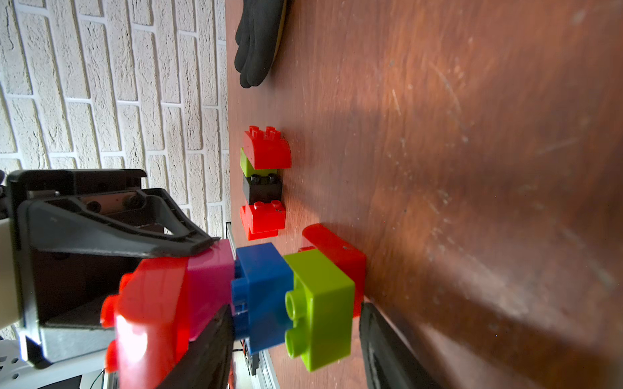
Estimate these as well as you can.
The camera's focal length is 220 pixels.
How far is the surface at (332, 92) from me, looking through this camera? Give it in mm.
The camera is separated from the surface at (332, 92) by 120 mm.

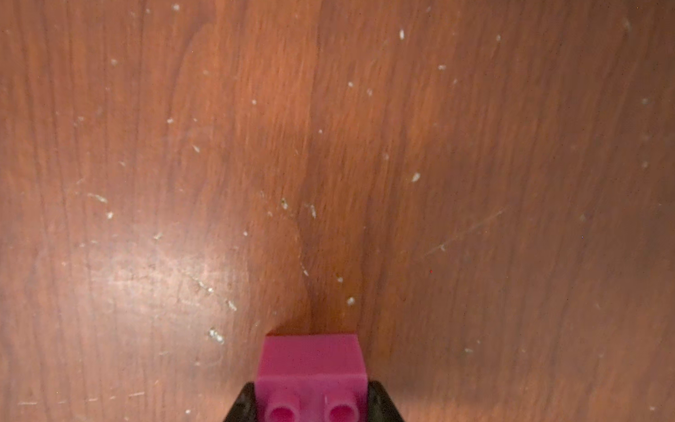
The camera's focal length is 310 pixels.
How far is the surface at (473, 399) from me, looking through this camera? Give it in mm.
The camera is separated from the surface at (473, 399) by 118 mm.

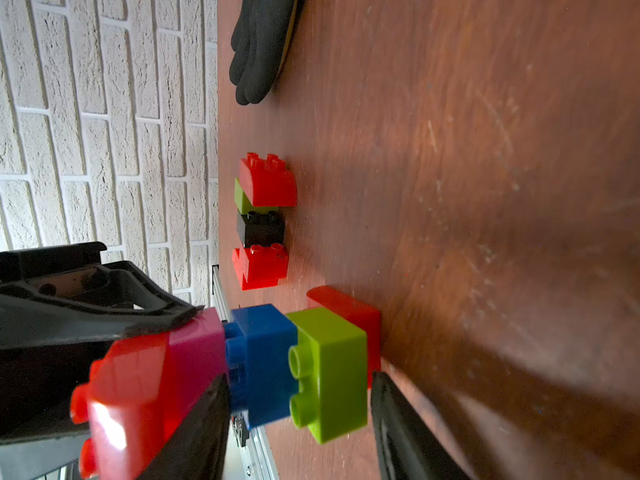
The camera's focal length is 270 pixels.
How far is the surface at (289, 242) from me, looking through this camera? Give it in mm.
The camera is separated from the surface at (289, 242) by 201 mm.

